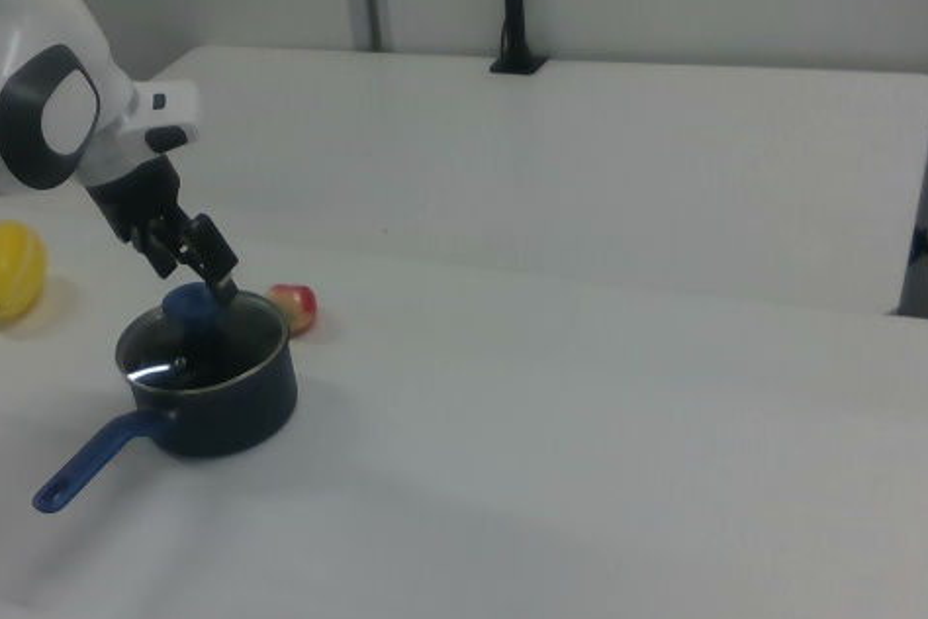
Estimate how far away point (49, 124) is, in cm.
85.5
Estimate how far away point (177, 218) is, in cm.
103.5
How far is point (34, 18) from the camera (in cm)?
87.2
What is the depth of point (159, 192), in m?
1.012
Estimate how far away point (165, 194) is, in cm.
101.7
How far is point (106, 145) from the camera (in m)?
0.956
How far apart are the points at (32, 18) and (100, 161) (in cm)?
13.5
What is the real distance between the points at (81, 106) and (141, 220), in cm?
15.5
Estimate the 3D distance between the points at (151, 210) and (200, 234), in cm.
4.6
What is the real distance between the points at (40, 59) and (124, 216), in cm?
18.2
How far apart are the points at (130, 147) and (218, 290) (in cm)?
17.2
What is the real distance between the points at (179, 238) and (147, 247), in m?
0.093
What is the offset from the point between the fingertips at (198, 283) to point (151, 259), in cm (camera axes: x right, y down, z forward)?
-4.6, -2.3, 0.8
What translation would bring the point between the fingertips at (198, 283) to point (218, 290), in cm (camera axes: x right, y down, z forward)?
2.3, 0.8, -4.7
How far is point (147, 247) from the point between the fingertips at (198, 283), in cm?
5.9
